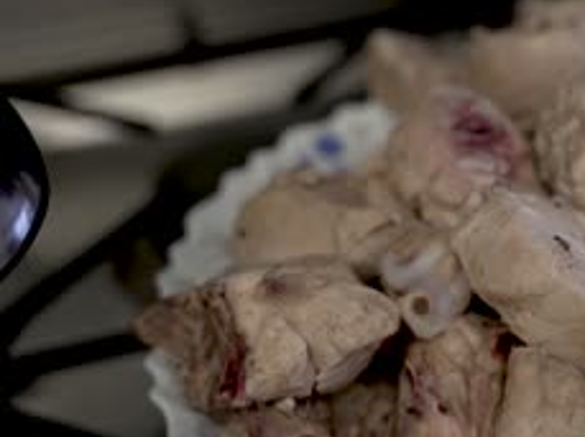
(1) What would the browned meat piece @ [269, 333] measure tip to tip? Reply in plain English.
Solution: The object referred to as the browned meat piece @ [269, 333] is roughly 7 cm long.
